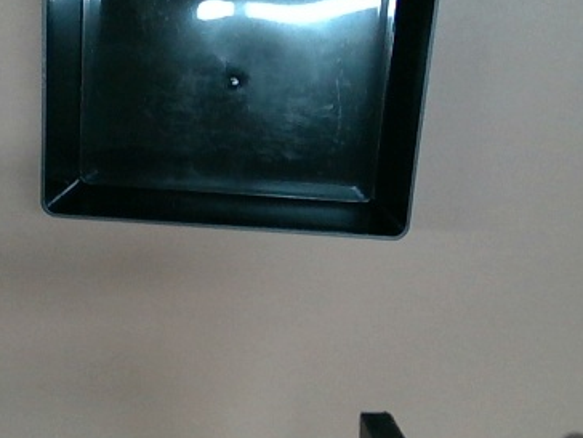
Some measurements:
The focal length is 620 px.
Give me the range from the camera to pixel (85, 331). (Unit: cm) 65.8 centimetres.
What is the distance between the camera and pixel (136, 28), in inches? 23.1 inches.
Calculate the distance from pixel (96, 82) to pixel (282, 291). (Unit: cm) 28.8 centimetres.
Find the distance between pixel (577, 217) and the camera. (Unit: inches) 26.2 inches.
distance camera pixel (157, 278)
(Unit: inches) 25.6 inches.
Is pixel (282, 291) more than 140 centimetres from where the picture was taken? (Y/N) N.
